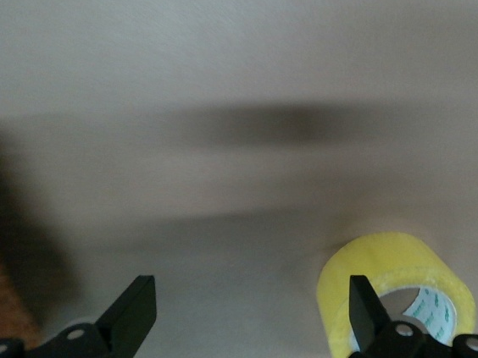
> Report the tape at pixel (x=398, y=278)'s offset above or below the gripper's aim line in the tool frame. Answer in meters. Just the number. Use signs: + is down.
+0.022
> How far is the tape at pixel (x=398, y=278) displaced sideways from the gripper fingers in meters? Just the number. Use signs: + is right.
+0.094
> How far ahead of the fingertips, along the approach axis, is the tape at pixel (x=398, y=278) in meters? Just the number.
0.052
